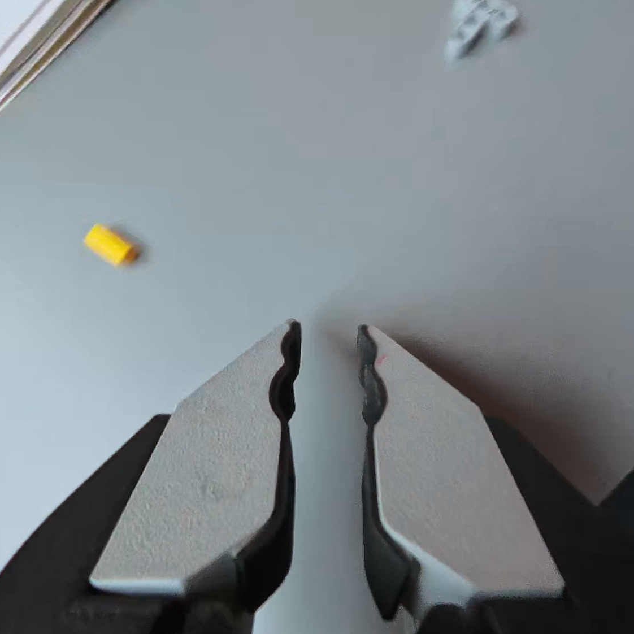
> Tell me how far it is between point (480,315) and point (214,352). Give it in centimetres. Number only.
9.8
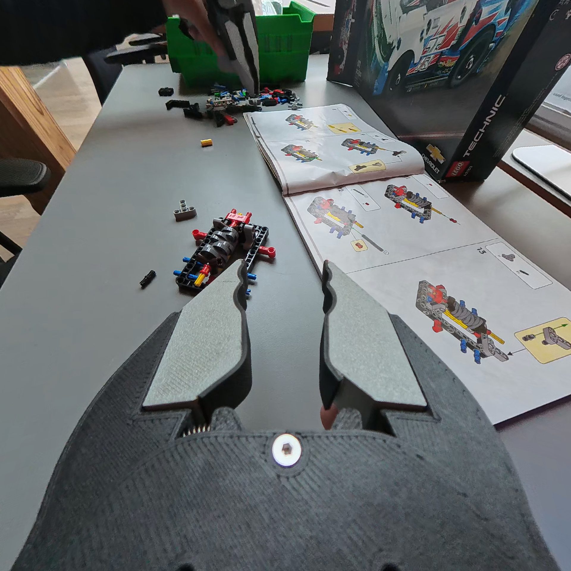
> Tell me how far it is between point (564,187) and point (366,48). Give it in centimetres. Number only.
40.6
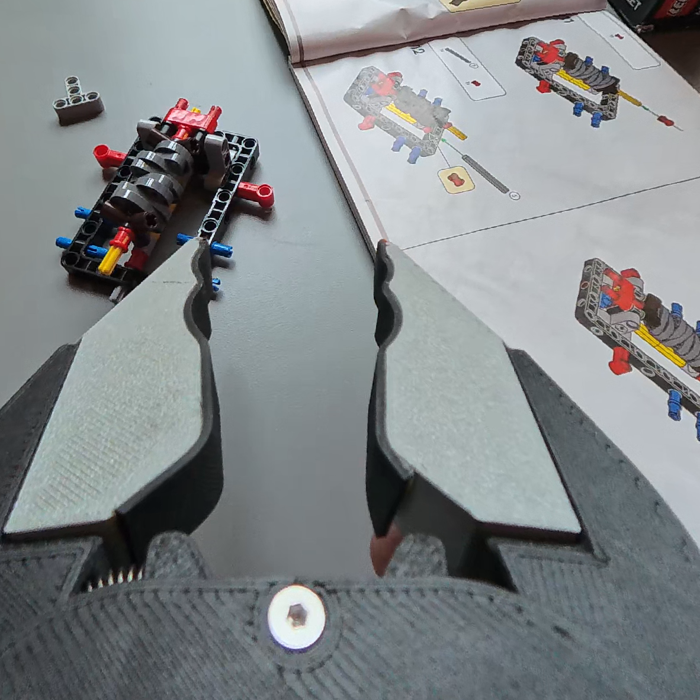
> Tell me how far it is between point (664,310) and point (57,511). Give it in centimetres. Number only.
21.1
